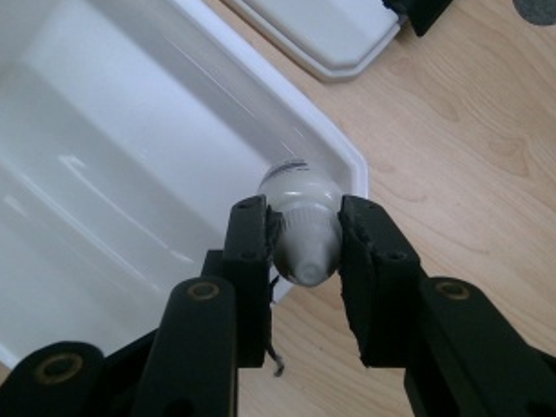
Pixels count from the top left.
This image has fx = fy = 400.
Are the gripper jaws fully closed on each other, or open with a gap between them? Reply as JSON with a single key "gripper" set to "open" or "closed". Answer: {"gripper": "open"}
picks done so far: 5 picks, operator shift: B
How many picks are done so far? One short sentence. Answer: 5 picks are done so far.
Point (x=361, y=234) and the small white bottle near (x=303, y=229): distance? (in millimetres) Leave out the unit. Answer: 16
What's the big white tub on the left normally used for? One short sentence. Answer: It's normally used for holding or storing things.
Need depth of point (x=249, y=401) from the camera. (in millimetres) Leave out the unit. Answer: 317
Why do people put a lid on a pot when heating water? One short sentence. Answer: A lid keeps the heat in so the water boils faster.
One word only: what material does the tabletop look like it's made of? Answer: Wood
